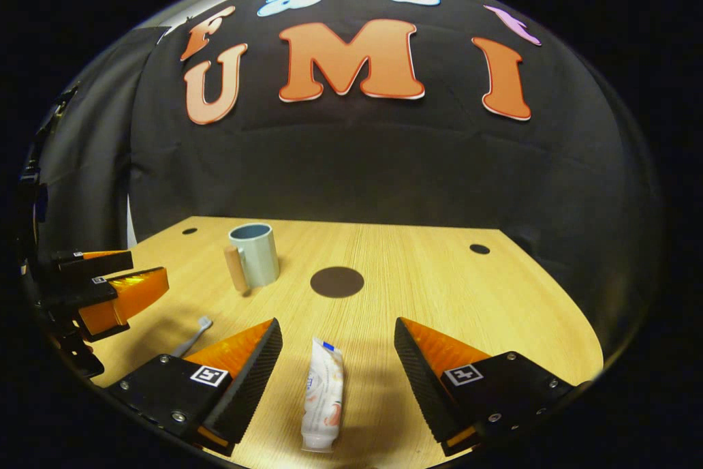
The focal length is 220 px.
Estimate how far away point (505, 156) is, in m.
0.391
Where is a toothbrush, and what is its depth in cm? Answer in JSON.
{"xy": [180, 350], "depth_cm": 19.1}
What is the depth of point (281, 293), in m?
0.334
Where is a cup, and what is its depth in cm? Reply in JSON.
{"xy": [250, 253], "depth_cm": 31.7}
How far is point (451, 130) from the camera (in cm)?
40.5
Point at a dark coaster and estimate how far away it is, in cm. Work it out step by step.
Location: (335, 282)
Opposite edges: (310, 282), (364, 282)
Size in pixels = 364 − 310 = 54 px
Real size ≈ 9.1 cm
Distance = focal length × real size / size in pixels = 220 × 9.1 / 54 = 37.1 cm
